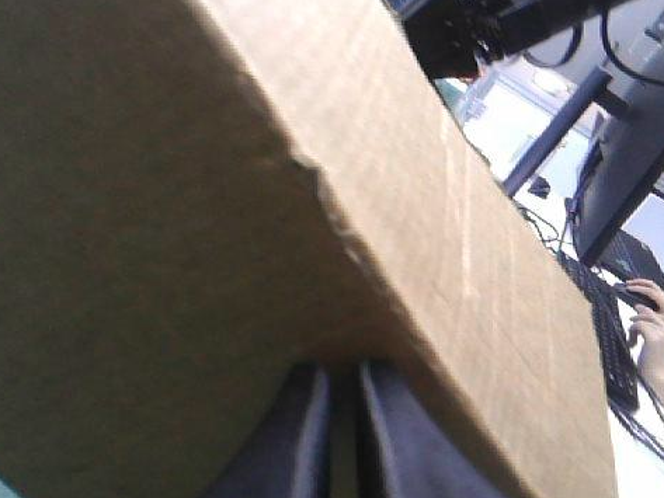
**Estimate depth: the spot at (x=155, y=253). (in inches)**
Approximately 4.3 inches

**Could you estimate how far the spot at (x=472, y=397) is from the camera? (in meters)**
Approximately 0.120 meters

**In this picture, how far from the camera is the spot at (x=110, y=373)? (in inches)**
Approximately 4.8 inches

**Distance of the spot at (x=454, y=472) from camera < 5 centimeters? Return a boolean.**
False

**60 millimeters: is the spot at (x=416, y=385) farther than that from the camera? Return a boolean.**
True

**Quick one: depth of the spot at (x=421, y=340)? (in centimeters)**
Approximately 11.2 centimeters

